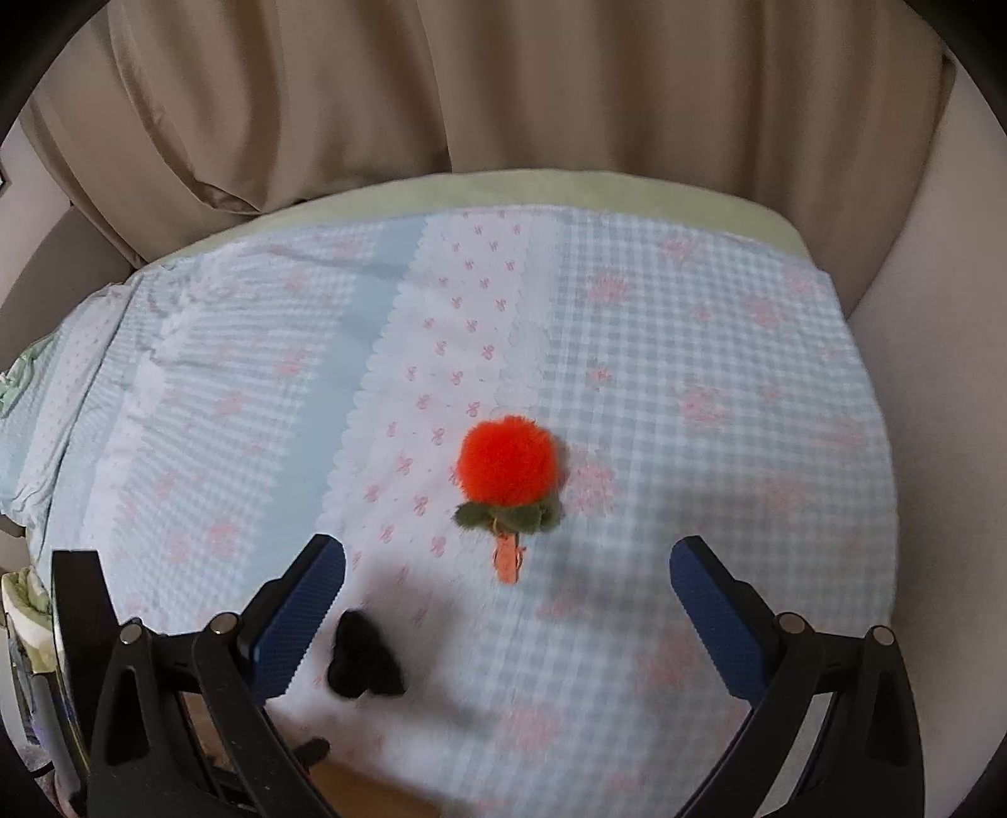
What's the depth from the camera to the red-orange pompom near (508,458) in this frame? About 25.1 centimetres
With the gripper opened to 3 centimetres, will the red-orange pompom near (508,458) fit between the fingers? No
